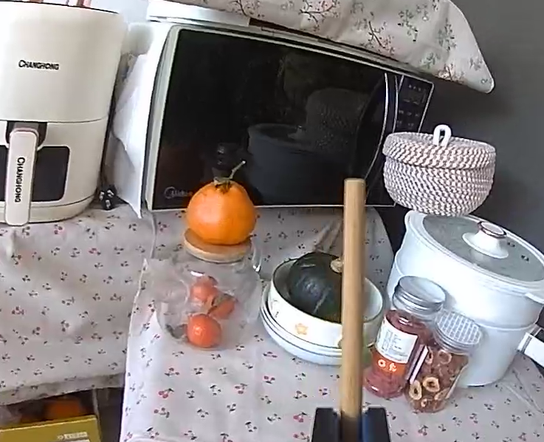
| Distance (the spot at pixel (66, 103), the spot at pixel (153, 63)) (meters) | 0.12 |
| Distance (the spot at pixel (143, 232), the spot at pixel (461, 368)) (meters) | 0.46 |
| Distance (the spot at pixel (64, 212), the spot at pixel (88, 153)) (meters) | 0.09 |
| depth at the spot at pixel (88, 153) (meters) | 0.59 |
| the spot at pixel (153, 63) z-depth (meters) | 0.55 |
